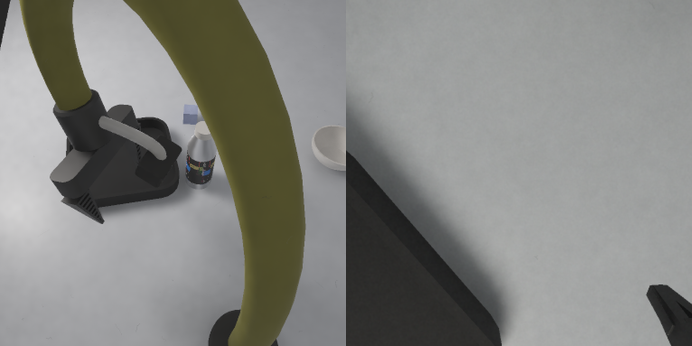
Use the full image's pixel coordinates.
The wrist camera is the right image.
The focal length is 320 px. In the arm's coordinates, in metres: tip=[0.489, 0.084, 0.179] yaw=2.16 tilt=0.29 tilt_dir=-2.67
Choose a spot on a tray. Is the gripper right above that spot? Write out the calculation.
Tray: pixel (373, 300)
Where the gripper would land: (479, 212)
Offset right in the picture ≈ -0.066 m
Offset up in the picture ≈ -0.053 m
Picture right, in the arm's axes = (cos(yaw), sin(yaw)) = (cos(2.16), sin(2.16)) = (-0.556, 0.831)
Picture up, in the arm's axes = (-sin(yaw), cos(yaw)) = (-0.831, -0.556)
Move = offset right × picture right + offset up × picture up = -0.066 × (-0.556, 0.831) + (-0.053) × (-0.831, -0.556) = (0.081, -0.025) m
Goal = tip + move = (0.489, 0.084) + (0.081, -0.025) = (0.570, 0.059) m
Distance to move = √(0.081² + (-0.025)²) = 0.085 m
Lined up (within 0.02 m)? 0.085 ≥ 0.02, so no
